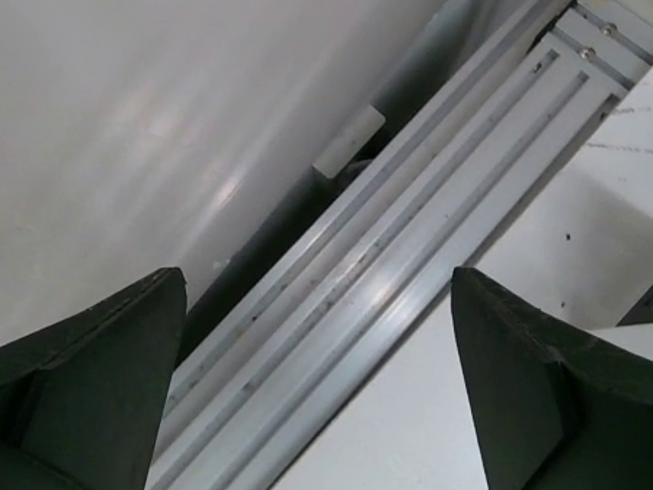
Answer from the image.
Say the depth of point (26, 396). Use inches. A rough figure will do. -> 3 inches
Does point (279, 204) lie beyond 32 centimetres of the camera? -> yes
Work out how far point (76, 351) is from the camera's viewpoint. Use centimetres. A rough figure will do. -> 9 centimetres
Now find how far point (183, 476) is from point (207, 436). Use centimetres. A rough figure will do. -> 3 centimetres
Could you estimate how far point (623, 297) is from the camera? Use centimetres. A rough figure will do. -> 39 centimetres
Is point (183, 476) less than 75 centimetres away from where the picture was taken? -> yes
